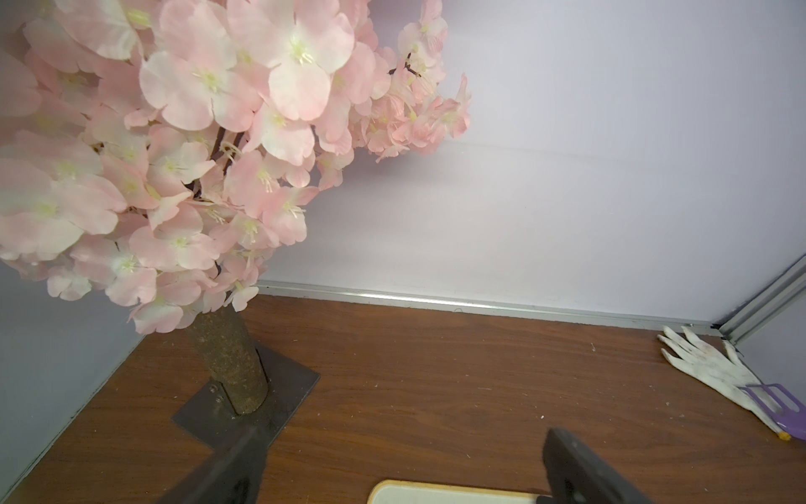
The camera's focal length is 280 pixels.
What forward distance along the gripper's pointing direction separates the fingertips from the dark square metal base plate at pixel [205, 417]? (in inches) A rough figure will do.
Looks like 7 in.

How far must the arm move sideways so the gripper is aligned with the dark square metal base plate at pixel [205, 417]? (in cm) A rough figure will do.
That's 26 cm to the left.

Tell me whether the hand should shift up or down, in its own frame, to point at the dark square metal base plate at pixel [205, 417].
It's down in the gripper's frame.

